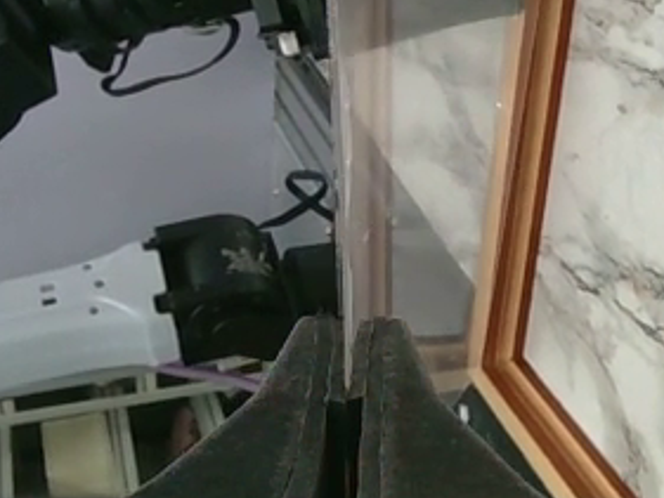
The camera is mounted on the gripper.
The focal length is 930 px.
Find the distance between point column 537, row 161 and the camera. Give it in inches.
15.9
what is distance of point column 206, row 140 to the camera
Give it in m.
0.863
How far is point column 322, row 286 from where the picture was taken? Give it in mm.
600
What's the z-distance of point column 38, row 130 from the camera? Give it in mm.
811
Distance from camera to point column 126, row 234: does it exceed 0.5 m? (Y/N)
Y
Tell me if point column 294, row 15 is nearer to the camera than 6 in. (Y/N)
N
